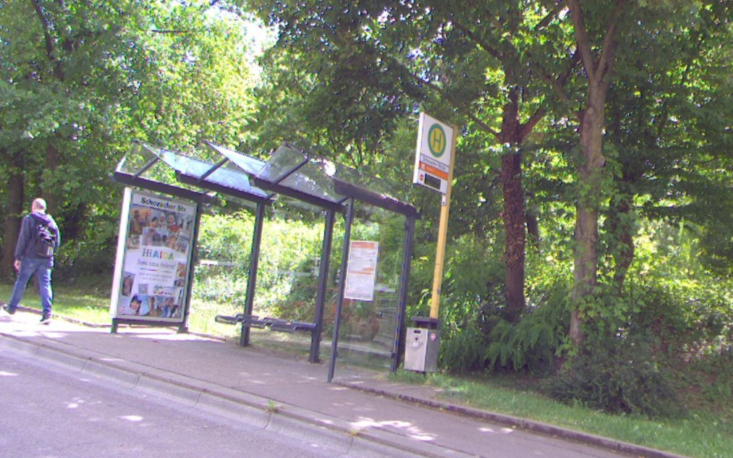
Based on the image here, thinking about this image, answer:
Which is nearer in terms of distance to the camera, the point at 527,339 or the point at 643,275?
the point at 527,339

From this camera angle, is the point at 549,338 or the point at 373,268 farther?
the point at 549,338

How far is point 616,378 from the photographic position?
8.93 metres

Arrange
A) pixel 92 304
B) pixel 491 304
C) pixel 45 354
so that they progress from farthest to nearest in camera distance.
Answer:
1. pixel 92 304
2. pixel 491 304
3. pixel 45 354

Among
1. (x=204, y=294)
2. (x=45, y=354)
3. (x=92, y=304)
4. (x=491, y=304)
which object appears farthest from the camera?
(x=204, y=294)

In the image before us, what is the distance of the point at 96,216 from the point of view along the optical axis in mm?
22768

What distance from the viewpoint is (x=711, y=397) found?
10132 mm

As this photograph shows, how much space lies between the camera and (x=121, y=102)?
16.2m

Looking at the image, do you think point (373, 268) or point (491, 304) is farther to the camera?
point (491, 304)

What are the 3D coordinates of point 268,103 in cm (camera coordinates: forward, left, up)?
(3470, 439, 558)

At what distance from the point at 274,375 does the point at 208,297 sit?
32.1ft

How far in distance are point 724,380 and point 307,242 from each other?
12.5 meters

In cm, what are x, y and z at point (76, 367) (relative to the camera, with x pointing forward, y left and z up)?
(873, 331, -155)

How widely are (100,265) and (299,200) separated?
13705mm

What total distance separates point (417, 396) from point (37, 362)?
449 centimetres

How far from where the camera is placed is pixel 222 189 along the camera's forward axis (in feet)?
37.3

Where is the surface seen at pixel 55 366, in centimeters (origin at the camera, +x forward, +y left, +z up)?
(894, 363, -158)

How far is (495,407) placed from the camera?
7847mm

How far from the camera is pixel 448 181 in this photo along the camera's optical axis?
32.6 feet

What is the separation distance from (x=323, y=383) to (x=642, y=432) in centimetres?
378

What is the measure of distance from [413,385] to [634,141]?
615 cm

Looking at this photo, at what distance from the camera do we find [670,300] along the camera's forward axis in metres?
13.7

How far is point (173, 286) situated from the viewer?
12547mm
